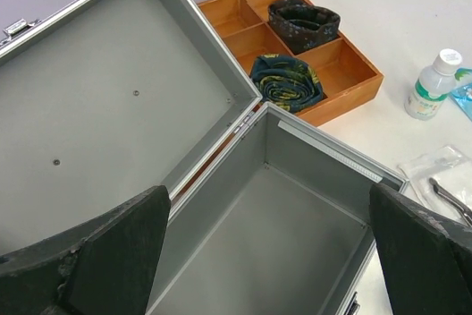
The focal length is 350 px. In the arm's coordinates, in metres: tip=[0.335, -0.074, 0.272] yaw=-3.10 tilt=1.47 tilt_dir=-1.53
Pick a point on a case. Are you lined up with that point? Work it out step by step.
Case: at (115, 97)
Where the gripper would land if lowered vertically: (268, 302)
Error right in the image ~ -0.130 m
Error up in the image ~ 0.132 m
Image right, in the arm's axes = (cos(yaw), sin(yaw)) = (cos(-3.10), sin(-3.10)) = (-0.999, -0.042)
Image up, in the arm's axes = (-sin(yaw), cos(yaw)) = (0.042, -0.999)
Move = error right * image right + error up * image up = -0.130 * (-0.999, -0.042) + 0.132 * (0.042, -0.999) = (0.135, -0.126) m
Target = tip + move = (0.335, -0.074) + (0.135, -0.126) = (0.470, -0.200) m
Length of the move = sqrt(0.135**2 + (-0.126)**2) = 0.185 m
Lined up (within 0.02 m)? 0.185 >= 0.02, so no
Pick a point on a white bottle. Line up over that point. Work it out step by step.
White bottle: at (437, 80)
Where the gripper would land if lowered vertically: (268, 302)
Error right in the image ~ 0.213 m
Error up in the image ~ 0.245 m
Image right, in the arm's axes = (cos(yaw), sin(yaw)) = (cos(-3.10), sin(-3.10)) = (-0.999, -0.042)
Image up, in the arm's axes = (-sin(yaw), cos(yaw)) = (0.042, -0.999)
Move = error right * image right + error up * image up = 0.213 * (-0.999, -0.042) + 0.245 * (0.042, -0.999) = (-0.202, -0.254) m
Target = tip + move = (0.335, -0.074) + (-0.202, -0.254) = (0.133, -0.328) m
Length of the move = sqrt((-0.202)**2 + (-0.254)**2) = 0.325 m
Lined up before moving (within 0.02 m)? 0.325 >= 0.02, so no
